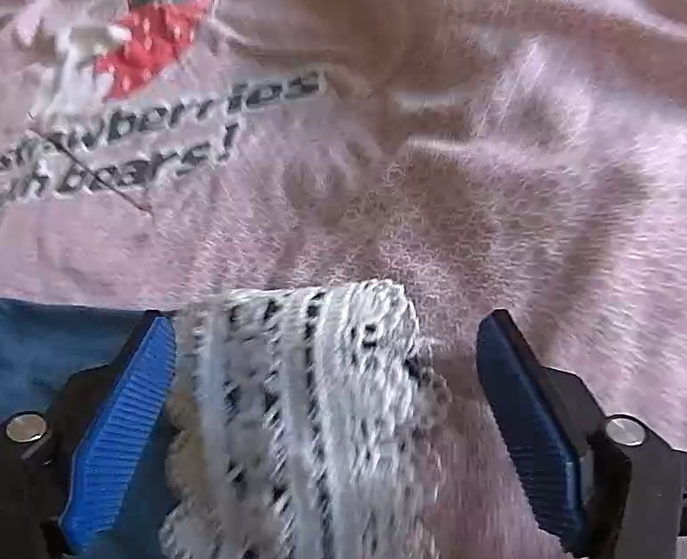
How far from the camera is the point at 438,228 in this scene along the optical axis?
0.153 metres

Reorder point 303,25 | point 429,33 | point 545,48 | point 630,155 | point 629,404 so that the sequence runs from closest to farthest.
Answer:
1. point 629,404
2. point 630,155
3. point 545,48
4. point 429,33
5. point 303,25

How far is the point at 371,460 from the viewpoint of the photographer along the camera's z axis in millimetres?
109

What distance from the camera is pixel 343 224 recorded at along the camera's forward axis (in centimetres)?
17.3

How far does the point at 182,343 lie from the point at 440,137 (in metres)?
0.099

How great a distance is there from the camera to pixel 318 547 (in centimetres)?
10.5

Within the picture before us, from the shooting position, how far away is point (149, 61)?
0.277 m

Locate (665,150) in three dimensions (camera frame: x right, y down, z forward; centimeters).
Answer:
(9.0, -3.2, 13.0)

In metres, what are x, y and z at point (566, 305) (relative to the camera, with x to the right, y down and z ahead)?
(0.054, 0.008, 0.124)

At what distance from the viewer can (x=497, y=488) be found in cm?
11.3

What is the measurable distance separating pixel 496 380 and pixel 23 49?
1.459 feet

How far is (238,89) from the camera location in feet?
0.780

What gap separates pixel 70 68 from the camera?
306 millimetres

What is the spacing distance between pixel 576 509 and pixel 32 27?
19.32 inches

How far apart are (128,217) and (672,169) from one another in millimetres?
205

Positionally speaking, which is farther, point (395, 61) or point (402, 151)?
point (395, 61)

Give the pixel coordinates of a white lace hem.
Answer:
[312, 421]

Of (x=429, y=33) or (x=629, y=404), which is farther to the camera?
(x=429, y=33)
